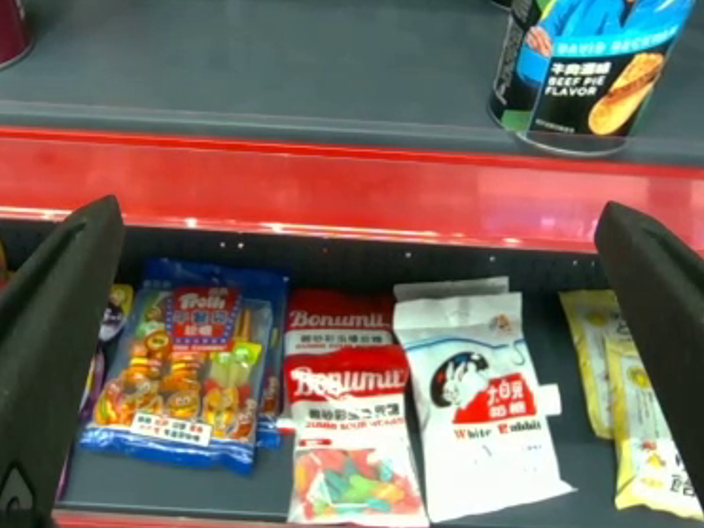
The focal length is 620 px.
> what depth is the spot at column 544, row 354 at
Tell me briefly.
The depth is 68.6 cm.
> How far into the scene is the spot at column 316, row 517, counting from the camera? Tell me briefly.
The spot at column 316, row 517 sits about 55.0 cm away.
> Please compute the straight-line distance between the spot at column 436, row 116 and the spot at column 466, row 103. Tell me briefly.
About 2.1 cm apart.
> What's the depth of the spot at column 466, row 103 in this frame? Tell me briefly.
Depth: 29.1 cm.
